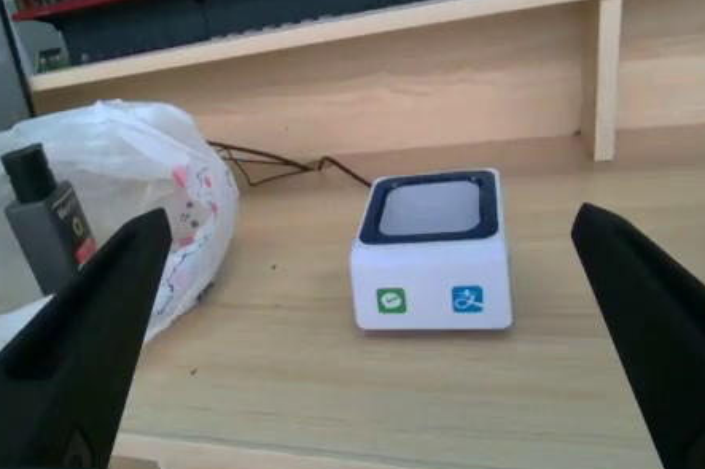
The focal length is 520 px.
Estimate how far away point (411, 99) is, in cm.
65.6
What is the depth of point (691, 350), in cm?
8.0
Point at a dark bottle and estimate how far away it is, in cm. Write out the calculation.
Pixel: (46, 220)
Edges: (13, 231), (78, 200)
Apparent size = sqrt((78 - 13)**2 + (231 - 200)**2) = 72 px
Real size ~ 5.7 cm
Depth = focal length * real size / apparent size = 520 * 5.7 / 72 = 41.2 cm
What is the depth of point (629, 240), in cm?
10.4
